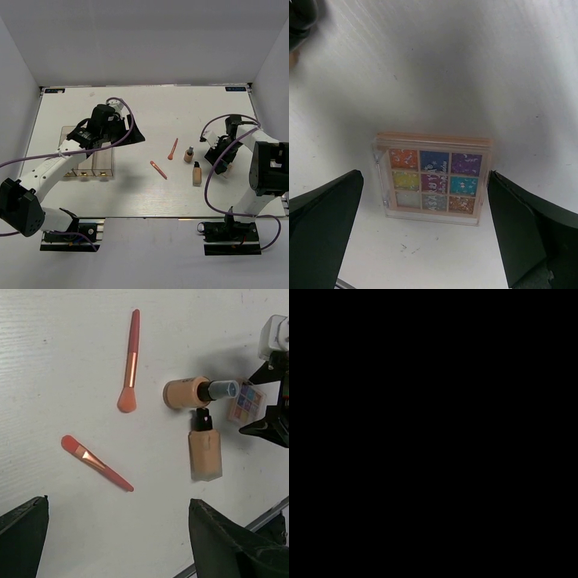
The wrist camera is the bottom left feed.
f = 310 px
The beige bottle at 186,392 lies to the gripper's right.
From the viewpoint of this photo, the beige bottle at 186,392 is 365 mm away.
